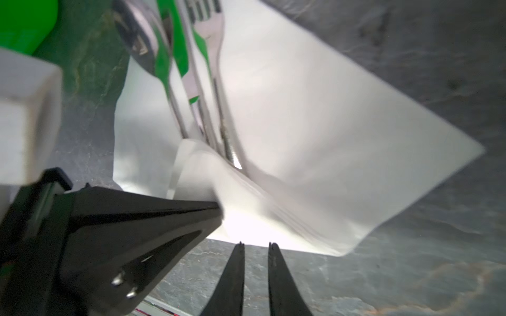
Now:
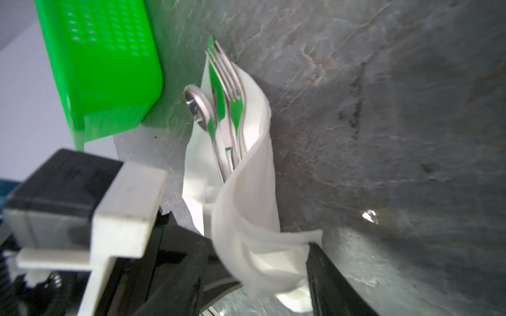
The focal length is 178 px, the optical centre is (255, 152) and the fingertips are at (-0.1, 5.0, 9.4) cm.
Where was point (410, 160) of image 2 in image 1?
[436, 78]
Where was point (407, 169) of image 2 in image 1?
[432, 88]
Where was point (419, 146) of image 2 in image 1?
[449, 60]
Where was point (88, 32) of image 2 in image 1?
out of view
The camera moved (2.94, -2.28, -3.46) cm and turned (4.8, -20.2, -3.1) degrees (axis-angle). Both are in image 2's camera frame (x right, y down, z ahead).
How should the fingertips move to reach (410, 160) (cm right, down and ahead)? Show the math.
Same point in image 1: (436, 78)
Lens distortion: small
Corrected for the turn = (436, 78) rotated by (-4.8, 20.2, 3.1) degrees = (640, 70)
Shift in x = 640 - 410 = 230 px
Pixels from centre = 640 - 255 = 385 px
Depth = (focal length * move right - pixels from centre * move ahead) / shift = (178 * 2.94 - 385 * (-3.46)) / 230 = (523.32 - (-1332.1)) / 230 = 1855.42 / 230 = 8.1 cm
Right of the camera = (x - centre x) * depth / focal length = (410 - 255) * 8.1 / 178 = 7.1 cm
Down from the camera = (y - centre y) * depth / focal length = (160 - 152) * 8.1 / 178 = 0.4 cm
From the fingertips = (right, down, depth) - fingertips = (7.1, 0.4, 8.1) - (-0.1, 5.0, 9.4) = (7.2, -4.6, -1.3) cm
Between the fingers? no
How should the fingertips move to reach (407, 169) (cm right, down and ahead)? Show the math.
Same point in image 1: (432, 88)
Lens distortion: small
Corrected for the turn = (432, 88) rotated by (-4.8, 20.2, 3.1) degrees = (630, 86)
Shift in x = 630 - 407 = 223 px
Pixels from centre = 630 - 255 = 375 px
Depth = (focal length * move right - pixels from centre * move ahead) / shift = (178 * 2.94 - 375 * (-3.46)) / 223 = (523.32 - (-1297.5)) / 223 = 1820.82 / 223 = 8.2 cm
Right of the camera = (x - centre x) * depth / focal length = (407 - 255) * 8.2 / 178 = 7.0 cm
Down from the camera = (y - centre y) * depth / focal length = (169 - 152) * 8.2 / 178 = 0.8 cm
From the fingertips = (right, down, depth) - fingertips = (7.0, 0.8, 8.2) - (-0.1, 5.0, 9.4) = (7.1, -4.2, -1.2) cm
Between the fingers? no
